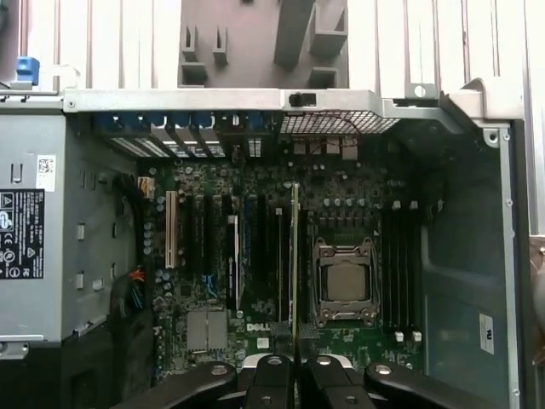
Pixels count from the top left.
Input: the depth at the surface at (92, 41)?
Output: Its depth is about 41.2 centimeters.
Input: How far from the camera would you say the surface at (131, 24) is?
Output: It's about 41.6 centimeters away.
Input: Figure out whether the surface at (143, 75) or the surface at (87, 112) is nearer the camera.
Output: That would be the surface at (87, 112).
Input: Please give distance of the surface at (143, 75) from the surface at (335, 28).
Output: ~24.4 centimeters
